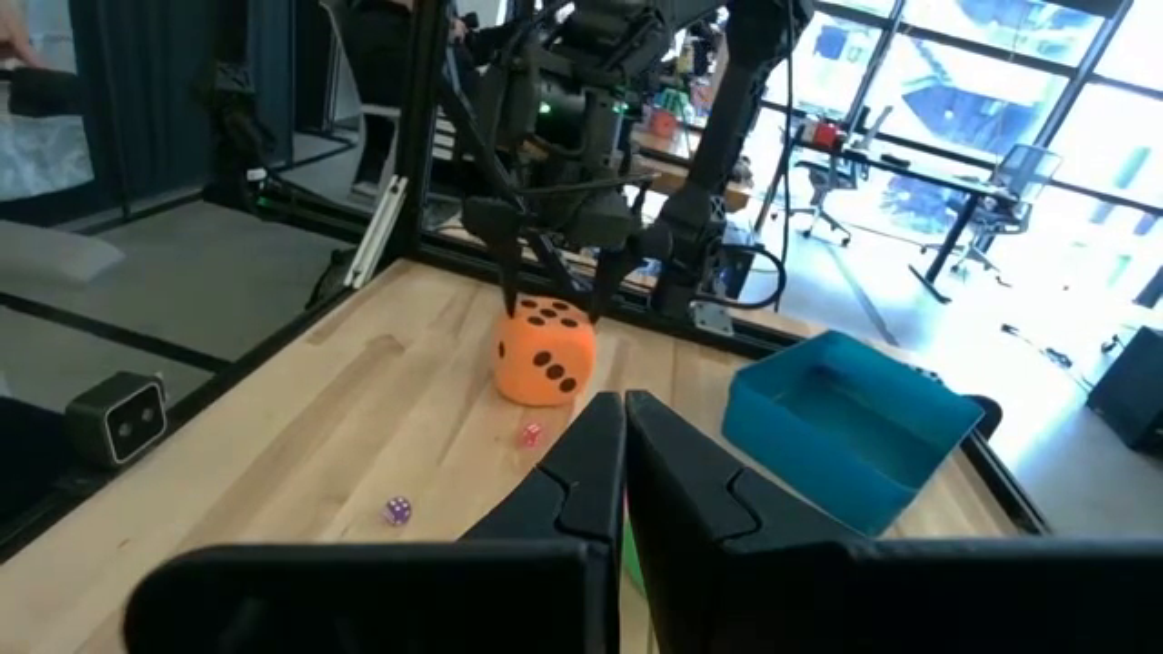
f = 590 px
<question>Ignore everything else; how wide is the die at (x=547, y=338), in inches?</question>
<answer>It's about 3.7 in across.</answer>
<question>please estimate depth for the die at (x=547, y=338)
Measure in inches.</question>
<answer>20.6 in or so.</answer>
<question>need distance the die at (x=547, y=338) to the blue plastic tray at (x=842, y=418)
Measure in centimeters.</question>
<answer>Approximately 38.5 cm.</answer>
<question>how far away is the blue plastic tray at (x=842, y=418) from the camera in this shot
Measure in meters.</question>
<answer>Maybe 0.687 m.</answer>
